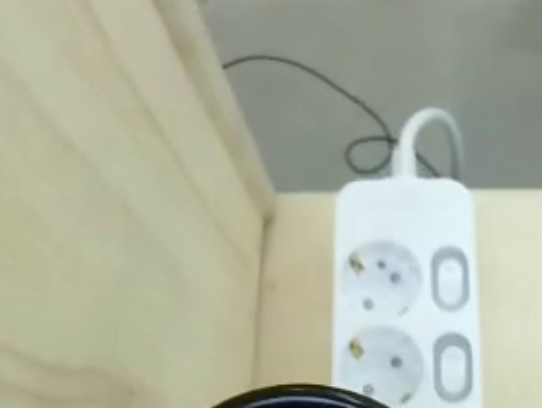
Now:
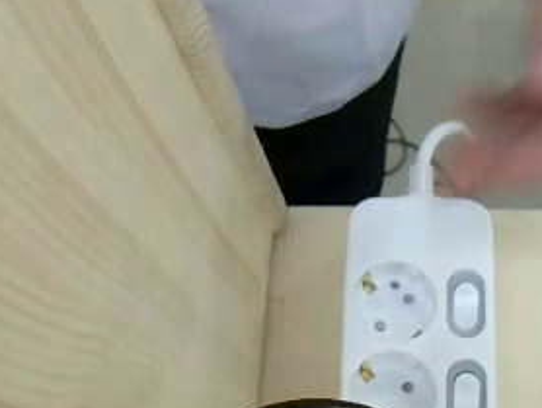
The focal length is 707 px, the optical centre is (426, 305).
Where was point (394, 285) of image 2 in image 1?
[381, 265]
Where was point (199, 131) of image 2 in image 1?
[192, 116]
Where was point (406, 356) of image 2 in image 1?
[394, 331]
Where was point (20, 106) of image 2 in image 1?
[33, 81]
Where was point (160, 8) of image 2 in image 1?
out of view
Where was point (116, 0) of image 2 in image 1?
out of view
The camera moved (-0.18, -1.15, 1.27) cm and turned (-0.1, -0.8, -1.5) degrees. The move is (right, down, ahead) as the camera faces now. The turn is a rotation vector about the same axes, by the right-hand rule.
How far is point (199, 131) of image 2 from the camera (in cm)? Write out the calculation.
Same point in image 1: (192, 116)
Lens distortion: too large to triangulate
Depth by eye ~ 23.5 cm
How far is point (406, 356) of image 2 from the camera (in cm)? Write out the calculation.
Same point in image 1: (394, 331)
Lens distortion: small
Without the rotation = (394, 331) rotated by (0.1, 0.8, 1.5) degrees = (403, 329)
Shift in y = 329 - 356 = -27 px
Pixels from centre = 329 - 305 = 24 px
Depth = (focal length * move down - pixels from centre * move ahead) / shift = (707 * (-1.15) - 24 * 1.27) / (-27) = (-813.05 - 30.48) / (-27) = -843.53 / (-27) = 31.2 cm
